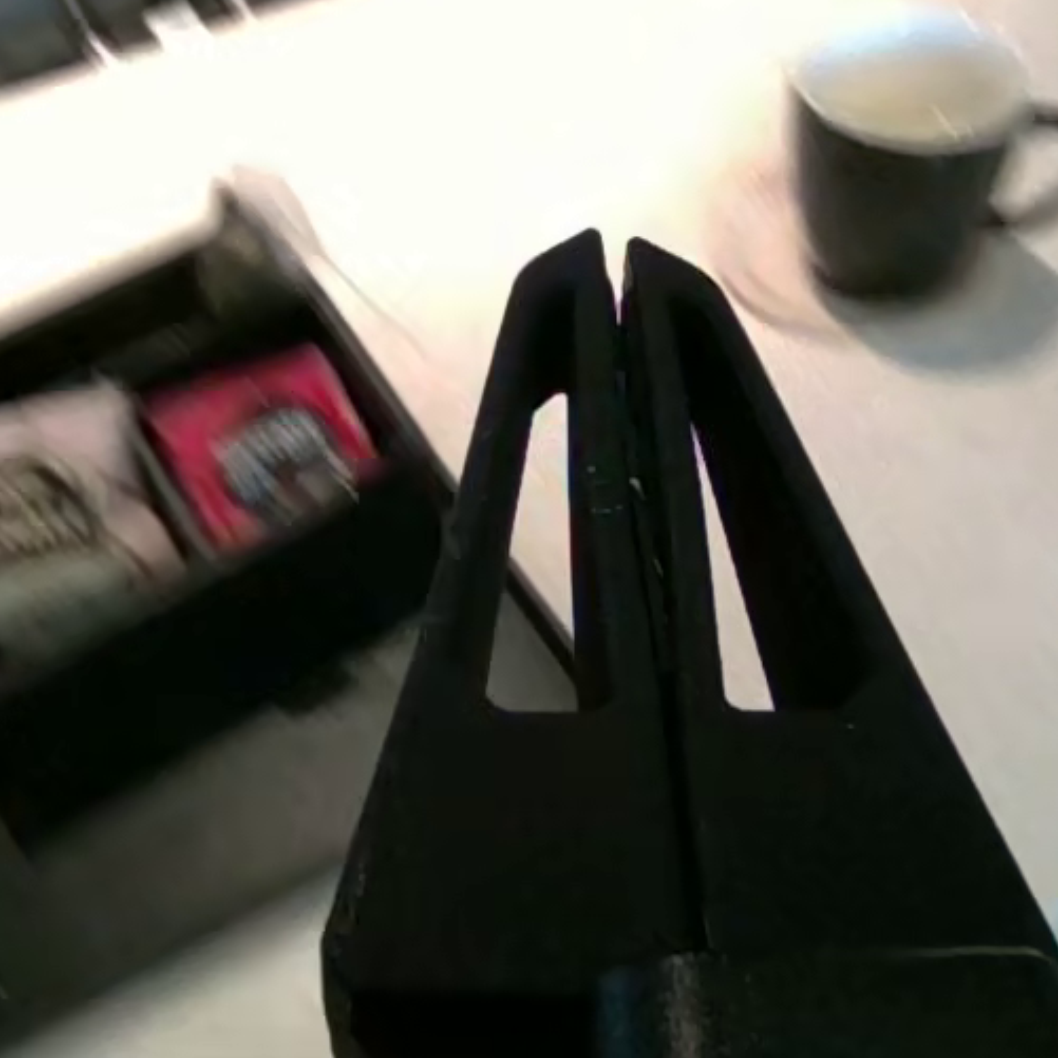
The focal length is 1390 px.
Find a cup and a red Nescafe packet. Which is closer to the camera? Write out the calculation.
Cup: at (911, 93), depth: about 55.1 cm
Red Nescafe packet: at (265, 442), depth: about 49.2 cm
Compare the depths: 49.2 < 55.1
Closer: red Nescafe packet
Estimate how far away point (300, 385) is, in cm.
50.0
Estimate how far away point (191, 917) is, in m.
0.431
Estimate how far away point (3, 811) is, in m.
0.449
